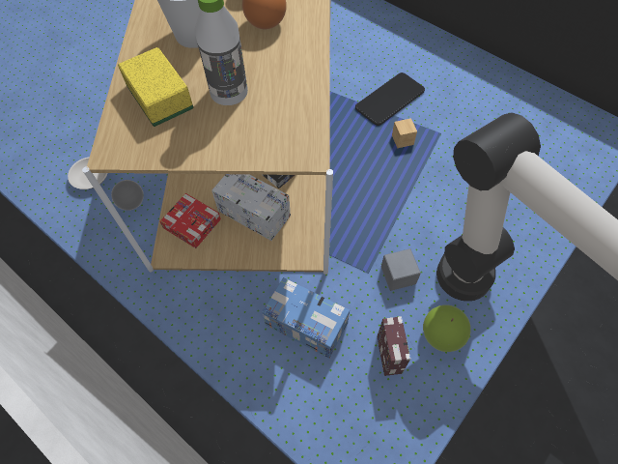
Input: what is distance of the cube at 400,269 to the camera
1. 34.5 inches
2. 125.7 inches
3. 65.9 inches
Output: 1.
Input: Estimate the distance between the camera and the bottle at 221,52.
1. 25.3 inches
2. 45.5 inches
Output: 1.
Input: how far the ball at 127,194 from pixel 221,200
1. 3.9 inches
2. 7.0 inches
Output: 2.
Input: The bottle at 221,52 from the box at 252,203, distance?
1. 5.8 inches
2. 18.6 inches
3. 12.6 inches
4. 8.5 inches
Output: 3.
